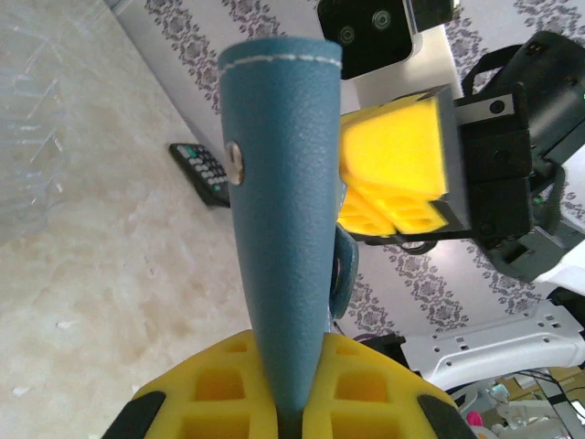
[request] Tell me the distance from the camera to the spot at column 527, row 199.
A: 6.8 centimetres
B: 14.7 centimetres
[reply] B: 14.7 centimetres
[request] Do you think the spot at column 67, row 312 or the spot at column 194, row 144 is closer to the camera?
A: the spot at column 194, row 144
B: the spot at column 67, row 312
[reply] B: the spot at column 67, row 312
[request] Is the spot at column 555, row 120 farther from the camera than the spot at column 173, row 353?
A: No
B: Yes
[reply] A: No
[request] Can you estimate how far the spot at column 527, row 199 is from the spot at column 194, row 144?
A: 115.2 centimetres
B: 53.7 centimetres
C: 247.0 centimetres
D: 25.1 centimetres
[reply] B: 53.7 centimetres
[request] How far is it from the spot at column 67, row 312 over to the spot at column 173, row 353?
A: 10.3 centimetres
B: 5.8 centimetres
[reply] A: 10.3 centimetres
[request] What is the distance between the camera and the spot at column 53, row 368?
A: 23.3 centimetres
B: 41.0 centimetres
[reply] A: 23.3 centimetres
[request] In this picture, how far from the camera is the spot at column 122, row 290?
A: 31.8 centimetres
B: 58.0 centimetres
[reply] A: 31.8 centimetres
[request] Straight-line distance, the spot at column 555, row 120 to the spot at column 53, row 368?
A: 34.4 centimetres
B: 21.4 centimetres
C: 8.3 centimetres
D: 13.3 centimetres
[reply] A: 34.4 centimetres
